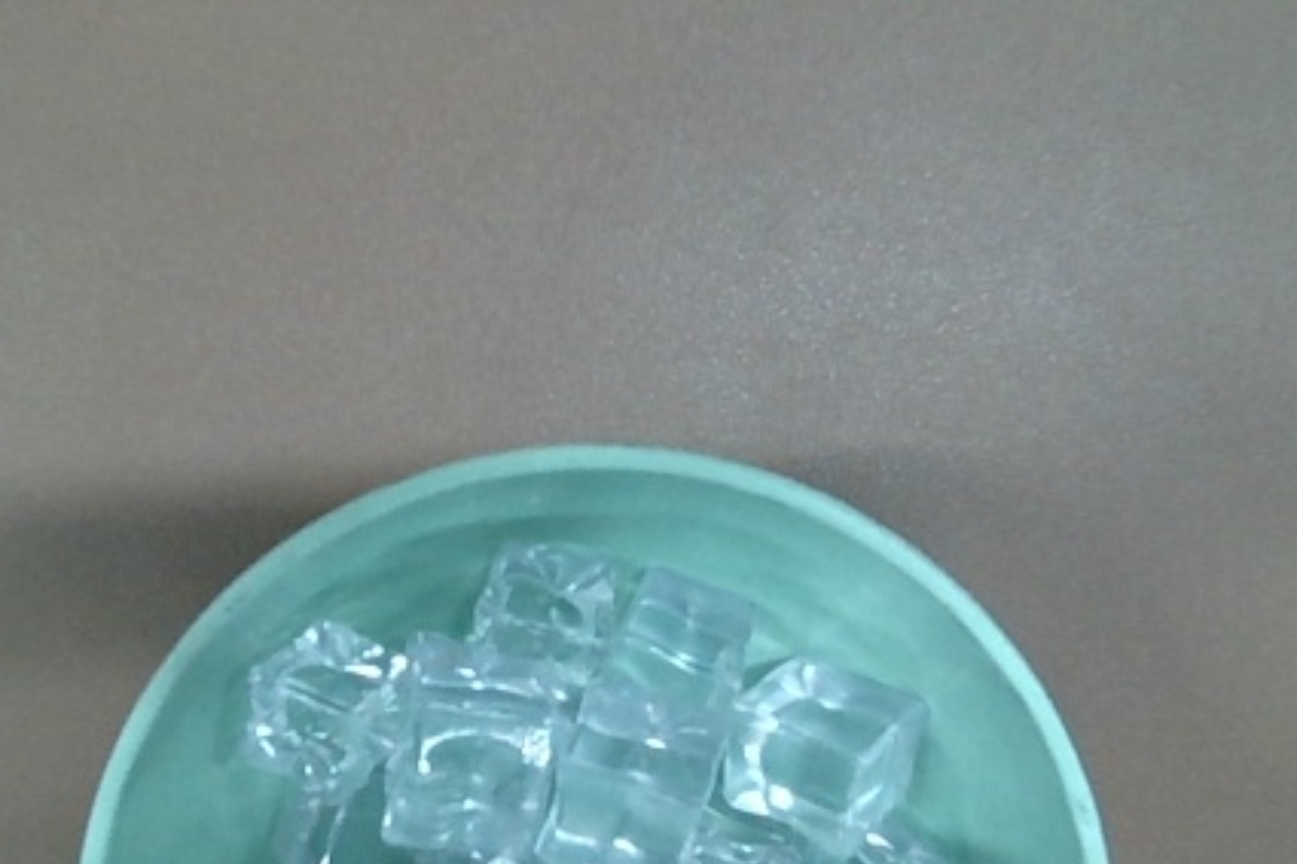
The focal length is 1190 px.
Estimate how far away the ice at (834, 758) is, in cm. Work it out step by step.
Real span ≈ 2.7 cm
Opposite edges: (737, 721), (905, 786)
Span in the image = sqrt((905 - 737)^2 + (786 - 721)^2) = 180 px
Depth = focal length * real span / span in the image = 1190 * 2.7 / 180 = 17.9 cm
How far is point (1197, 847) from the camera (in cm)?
20.5
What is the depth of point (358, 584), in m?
0.169
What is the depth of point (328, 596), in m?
0.167
